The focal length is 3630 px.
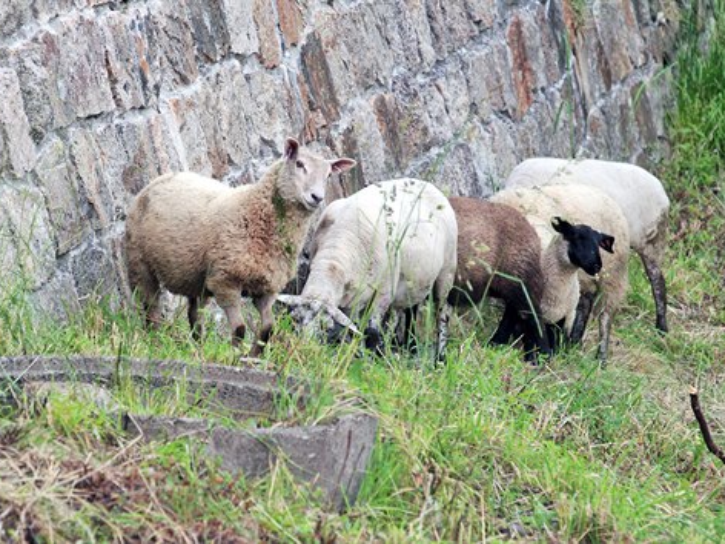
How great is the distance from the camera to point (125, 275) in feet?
44.9

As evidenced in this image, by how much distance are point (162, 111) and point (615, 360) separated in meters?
4.15

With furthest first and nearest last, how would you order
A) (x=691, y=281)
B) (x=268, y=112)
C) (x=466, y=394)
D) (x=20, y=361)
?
(x=691, y=281)
(x=268, y=112)
(x=466, y=394)
(x=20, y=361)

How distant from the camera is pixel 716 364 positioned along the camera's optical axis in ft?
58.9

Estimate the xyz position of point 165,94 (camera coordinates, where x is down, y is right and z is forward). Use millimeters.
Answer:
(-712, -792, 14542)

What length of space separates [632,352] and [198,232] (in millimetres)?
5796

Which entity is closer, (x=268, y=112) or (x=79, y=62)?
(x=79, y=62)

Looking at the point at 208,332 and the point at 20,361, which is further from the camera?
the point at 208,332

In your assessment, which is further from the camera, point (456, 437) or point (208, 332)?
point (208, 332)

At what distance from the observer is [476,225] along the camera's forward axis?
56.1ft

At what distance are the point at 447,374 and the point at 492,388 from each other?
46cm

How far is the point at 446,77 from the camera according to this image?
19972mm

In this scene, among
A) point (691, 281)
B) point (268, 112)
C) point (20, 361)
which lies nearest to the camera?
point (20, 361)

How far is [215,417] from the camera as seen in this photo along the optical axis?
33.1 ft

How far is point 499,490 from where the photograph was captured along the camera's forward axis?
35.6 ft

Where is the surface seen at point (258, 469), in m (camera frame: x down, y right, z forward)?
(0.51, -0.27, 9.45)

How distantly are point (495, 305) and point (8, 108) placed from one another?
7010 mm

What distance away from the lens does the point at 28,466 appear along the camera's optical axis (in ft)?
29.0

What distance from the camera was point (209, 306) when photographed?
1480 centimetres

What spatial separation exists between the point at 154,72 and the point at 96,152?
3.21ft

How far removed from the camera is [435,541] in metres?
9.81

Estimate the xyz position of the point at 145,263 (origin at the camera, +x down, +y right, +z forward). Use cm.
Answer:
(-3, -79, 1314)

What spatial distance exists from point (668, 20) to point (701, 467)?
13.7m
